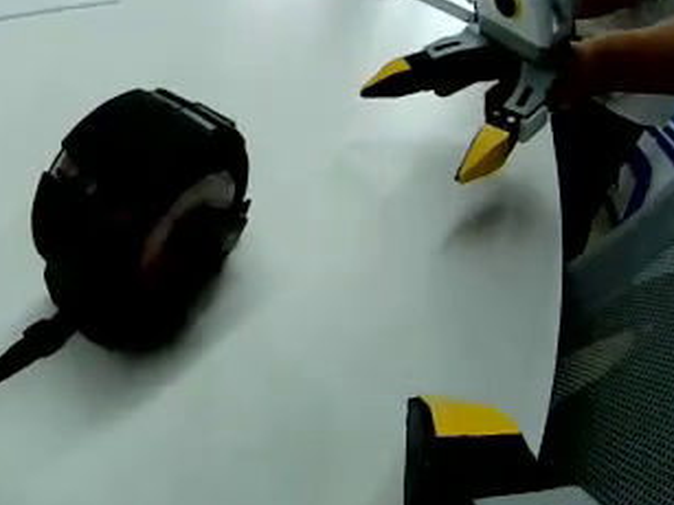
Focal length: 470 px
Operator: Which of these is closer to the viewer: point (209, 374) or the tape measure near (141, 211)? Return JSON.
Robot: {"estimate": "tape measure near (141, 211)"}
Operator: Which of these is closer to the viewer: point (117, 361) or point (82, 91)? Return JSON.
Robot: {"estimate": "point (117, 361)"}
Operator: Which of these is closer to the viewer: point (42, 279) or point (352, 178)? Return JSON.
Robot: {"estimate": "point (42, 279)"}
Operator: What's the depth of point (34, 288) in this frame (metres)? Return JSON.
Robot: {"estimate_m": 0.165}
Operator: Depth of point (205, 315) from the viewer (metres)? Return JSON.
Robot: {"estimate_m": 0.196}
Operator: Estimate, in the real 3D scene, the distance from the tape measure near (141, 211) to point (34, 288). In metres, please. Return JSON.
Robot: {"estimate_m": 0.078}
